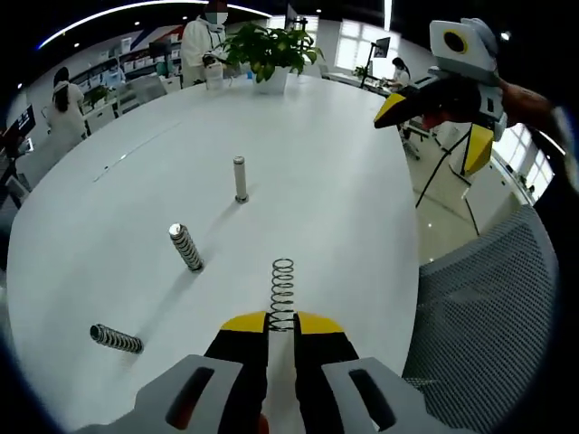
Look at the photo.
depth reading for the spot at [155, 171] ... 263 mm
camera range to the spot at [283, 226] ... 210 mm
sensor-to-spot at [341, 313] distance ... 153 mm
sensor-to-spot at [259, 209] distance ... 223 mm
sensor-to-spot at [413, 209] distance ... 257 mm
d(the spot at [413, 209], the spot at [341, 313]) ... 215 mm
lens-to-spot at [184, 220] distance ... 204 mm
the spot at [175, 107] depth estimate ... 534 mm
